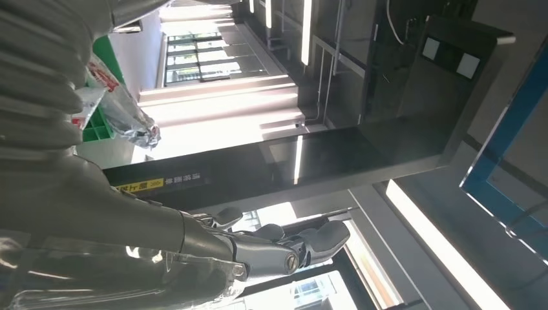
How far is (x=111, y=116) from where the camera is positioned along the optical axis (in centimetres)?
60.7

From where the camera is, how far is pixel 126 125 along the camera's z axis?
616 millimetres

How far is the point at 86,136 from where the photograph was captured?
2.026 ft
